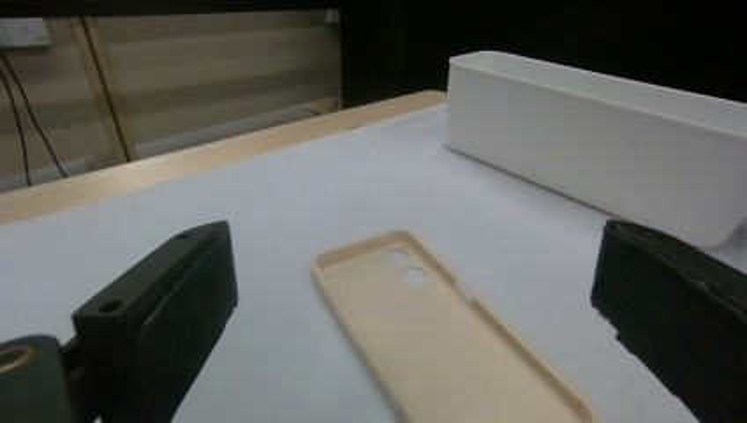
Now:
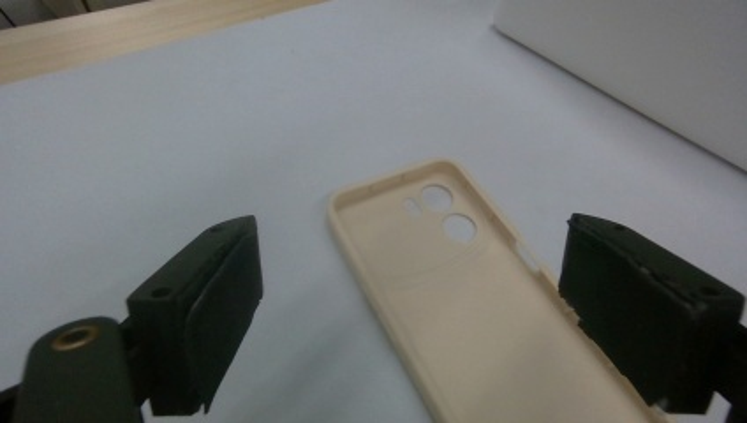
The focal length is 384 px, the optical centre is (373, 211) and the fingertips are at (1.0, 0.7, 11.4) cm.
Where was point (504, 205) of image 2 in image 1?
[449, 259]
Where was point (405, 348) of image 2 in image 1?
[369, 356]
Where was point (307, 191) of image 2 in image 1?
[297, 257]
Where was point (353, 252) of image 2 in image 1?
[331, 294]
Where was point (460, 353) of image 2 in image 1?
[413, 359]
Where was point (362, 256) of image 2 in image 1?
[338, 296]
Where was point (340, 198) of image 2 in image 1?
[321, 258]
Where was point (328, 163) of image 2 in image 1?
[314, 238]
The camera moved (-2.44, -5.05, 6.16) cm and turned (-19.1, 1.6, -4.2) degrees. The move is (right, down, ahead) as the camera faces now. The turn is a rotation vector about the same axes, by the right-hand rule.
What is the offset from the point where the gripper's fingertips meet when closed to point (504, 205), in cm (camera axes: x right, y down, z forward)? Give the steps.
Match in image 1: (449, 259)
Lens distortion: small
Without the rotation = (449, 259) rotated by (19.1, -1.6, 4.2) degrees = (440, 135)
Shift in y = 135 − 205 = -70 px
Pixels from centre = 135 − 211 = -76 px
Depth = (focal length × move down − pixels from centre × move ahead) ÷ shift = (384 × (-5.05) − (-76) × 6.16) ÷ (-70) = (-1939.2 − (-468.16)) ÷ (-70) = -1471.04 ÷ (-70) = 21.0 cm
Right of the camera = (x − centre x) × depth ÷ focal length = (504 − 373) × 21.0 ÷ 384 = 7.2 cm
Down from the camera = (y − centre y) × depth ÷ focal length = (205 − 211) × 21.0 ÷ 384 = -0.3 cm
From the fingertips = (right, down, depth) − fingertips = (7.2, -0.3, 21.0) − (1.0, 0.7, 11.4) = (6.2, -1.0, 9.6) cm
Would the fingertips close on that exact spot? no
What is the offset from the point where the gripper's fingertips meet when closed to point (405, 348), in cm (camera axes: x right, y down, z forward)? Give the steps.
Match in image 1: (369, 356)
Lens distortion: small
Without the rotation = (369, 356) rotated by (19.1, -1.6, 4.2) degrees = (353, 221)
Shift in y = 221 − 348 = -127 px
Pixels from centre = 221 − 211 = 10 px
Depth = (focal length × move down − pixels from centre × move ahead) ÷ shift = (384 × (-5.05) − 10 × 6.16) ÷ (-127) = (-1939.2 − 61.6) ÷ (-127) = -2000.8 ÷ (-127) = 15.8 cm
Right of the camera = (x − centre x) × depth ÷ focal length = (405 − 373) × 15.8 ÷ 384 = 1.3 cm
Down from the camera = (y − centre y) × depth ÷ focal length = (348 − 211) × 15.8 ÷ 384 = 5.6 cm
From the fingertips = (right, down, depth) − fingertips = (1.3, 5.6, 15.8) − (1.0, 0.7, 11.4) = (0.3, 4.9, 4.4) cm
Would the fingertips close on that exact spot? no
